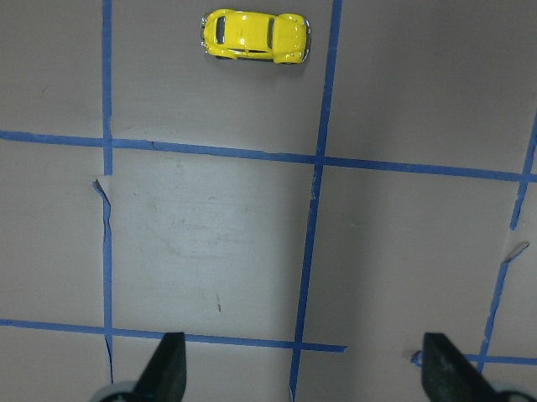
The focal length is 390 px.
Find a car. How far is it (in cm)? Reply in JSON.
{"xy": [237, 35], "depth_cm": 38.7}
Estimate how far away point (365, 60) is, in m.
0.424
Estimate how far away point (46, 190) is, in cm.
45.4
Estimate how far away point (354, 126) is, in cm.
44.0
